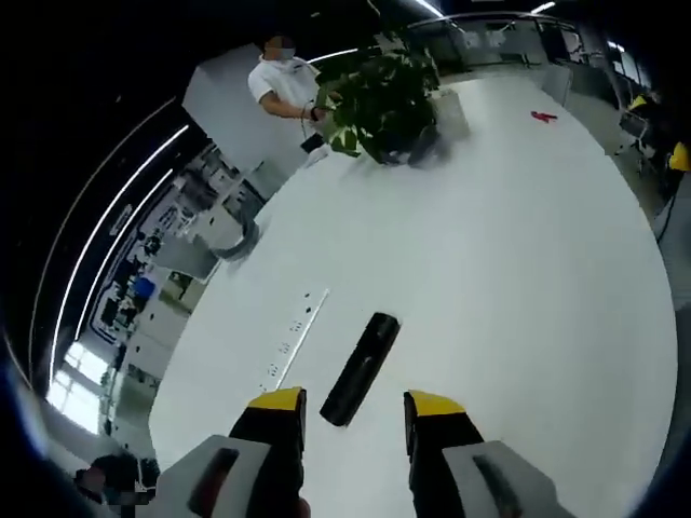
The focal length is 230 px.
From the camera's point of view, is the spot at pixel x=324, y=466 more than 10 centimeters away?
Yes
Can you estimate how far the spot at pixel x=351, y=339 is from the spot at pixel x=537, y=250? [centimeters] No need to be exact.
Estimated: 29 centimeters.
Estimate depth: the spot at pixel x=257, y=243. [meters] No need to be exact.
Roughly 0.68 meters from the viewpoint.
